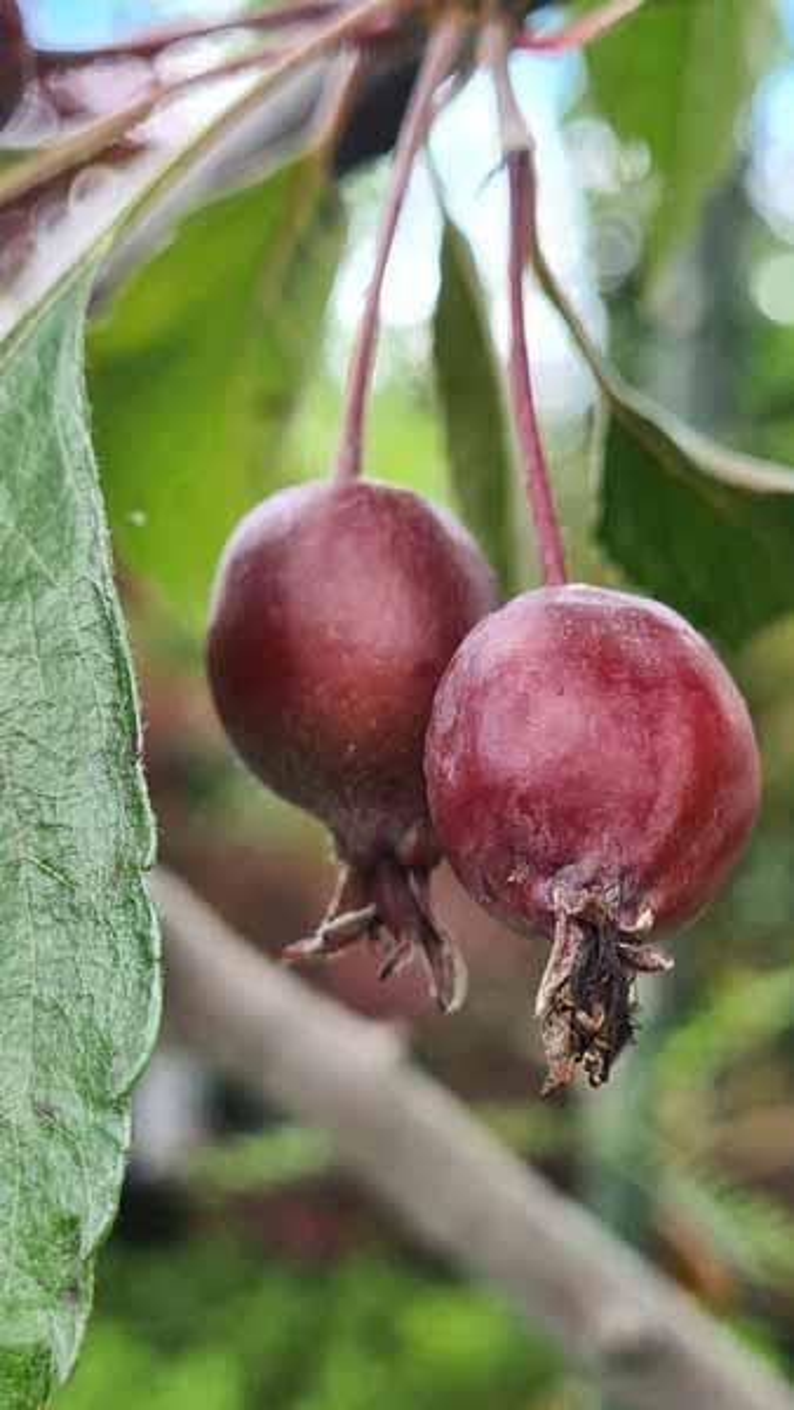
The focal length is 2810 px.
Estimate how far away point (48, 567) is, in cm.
14.7
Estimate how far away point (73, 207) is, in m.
0.175
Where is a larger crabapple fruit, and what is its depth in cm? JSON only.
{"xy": [348, 692], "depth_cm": 15.7}
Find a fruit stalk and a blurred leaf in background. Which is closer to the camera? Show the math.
Fruit stalk: pixel (517, 309), depth ≈ 16.8 cm
Blurred leaf in background: pixel (212, 370), depth ≈ 23.8 cm
Compare the depths: 16.8 < 23.8
Answer: fruit stalk
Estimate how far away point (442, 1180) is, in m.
0.284
